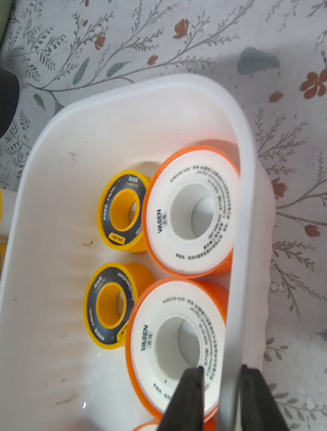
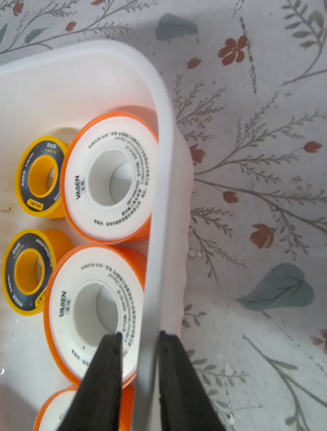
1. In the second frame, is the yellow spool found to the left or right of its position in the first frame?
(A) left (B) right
(A)
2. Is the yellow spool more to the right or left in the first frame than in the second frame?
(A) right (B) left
(A)
